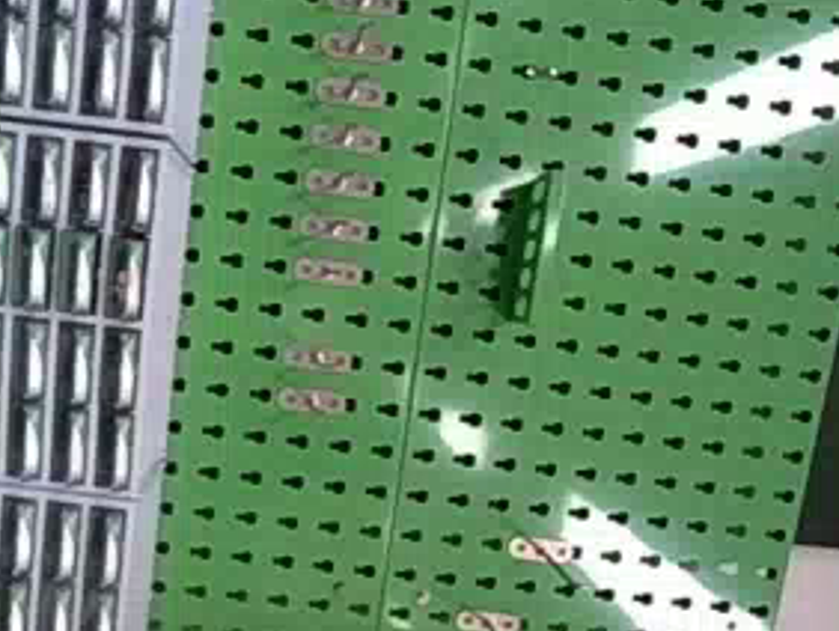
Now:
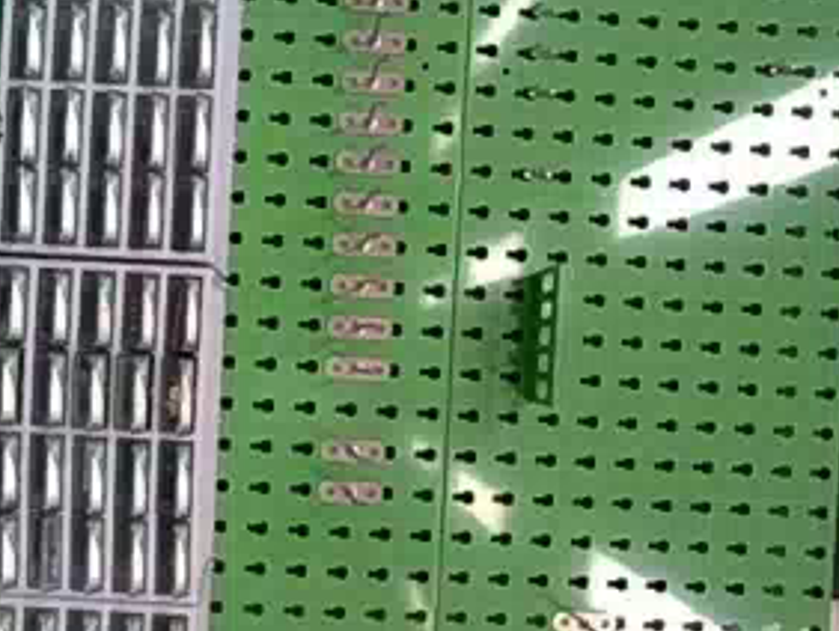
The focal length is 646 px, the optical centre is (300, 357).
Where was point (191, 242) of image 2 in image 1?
[148, 112]
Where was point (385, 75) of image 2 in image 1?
out of view
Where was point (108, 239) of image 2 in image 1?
[57, 102]
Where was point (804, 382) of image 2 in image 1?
[799, 321]
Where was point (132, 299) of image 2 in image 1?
[81, 170]
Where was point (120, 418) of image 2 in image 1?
[63, 299]
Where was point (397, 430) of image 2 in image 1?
[365, 340]
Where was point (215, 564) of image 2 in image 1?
[167, 465]
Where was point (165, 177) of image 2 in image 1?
[122, 37]
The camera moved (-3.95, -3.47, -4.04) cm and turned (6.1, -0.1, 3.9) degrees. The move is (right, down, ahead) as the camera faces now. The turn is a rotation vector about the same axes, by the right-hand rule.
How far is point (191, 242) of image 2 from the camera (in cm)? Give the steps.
Same point in image 1: (148, 112)
Lens distortion: small
With the camera's turn undone = (148, 112) rotated by (-6.1, 0.1, -3.9) degrees = (141, 198)
Parallax in x = 141 - 191 = -50 px
Pixels from centre = 141 - 300 = -159 px
Depth = (focal length * move right - pixels from centre * move ahead) / parallax = (646 * (-3.95) - (-159) * (-4.04)) / (-50) = (-2551.7 - 642.36) / (-50) = -3194.06 / (-50) = 63.9 cm
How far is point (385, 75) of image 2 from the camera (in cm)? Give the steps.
Same point in image 1: out of view, so can't triangulate
Depth by eye ~ 78.1 cm
